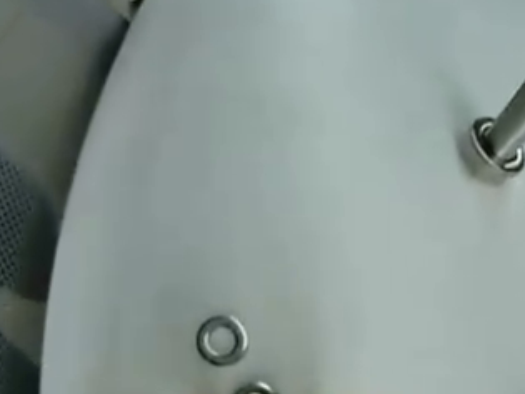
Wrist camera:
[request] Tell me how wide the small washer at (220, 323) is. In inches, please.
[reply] 0.7 inches
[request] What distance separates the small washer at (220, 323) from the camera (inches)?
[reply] 5.1 inches
